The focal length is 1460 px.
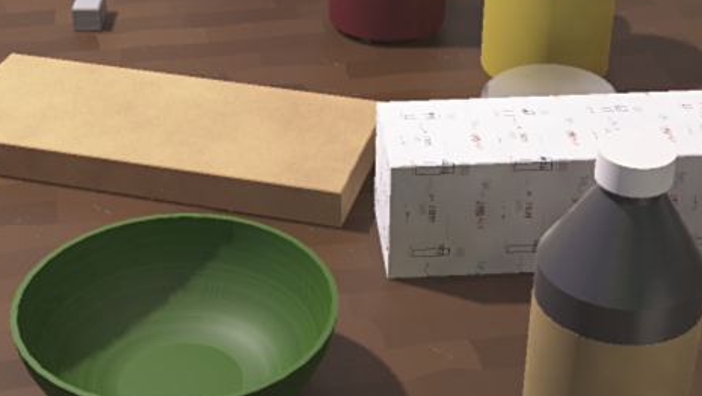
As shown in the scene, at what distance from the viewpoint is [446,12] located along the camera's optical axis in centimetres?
107.3

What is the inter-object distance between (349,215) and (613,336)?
29.1 centimetres

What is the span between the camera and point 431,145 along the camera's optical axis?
76.7 centimetres

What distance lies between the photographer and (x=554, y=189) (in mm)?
765

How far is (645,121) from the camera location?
2.593 feet

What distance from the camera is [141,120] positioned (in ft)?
2.90

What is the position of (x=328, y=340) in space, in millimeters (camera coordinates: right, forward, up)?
(-10, 663, -65)

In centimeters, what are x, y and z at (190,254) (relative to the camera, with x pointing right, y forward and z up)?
(-8.2, 74.8, -2.9)

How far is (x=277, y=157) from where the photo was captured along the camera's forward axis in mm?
847

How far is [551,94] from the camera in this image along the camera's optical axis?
0.89 metres

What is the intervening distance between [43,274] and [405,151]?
19.7 cm

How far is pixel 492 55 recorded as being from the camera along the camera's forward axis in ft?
3.21

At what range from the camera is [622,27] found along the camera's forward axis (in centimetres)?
105.2

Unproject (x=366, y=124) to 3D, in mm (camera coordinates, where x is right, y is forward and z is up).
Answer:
(9, 881, 44)
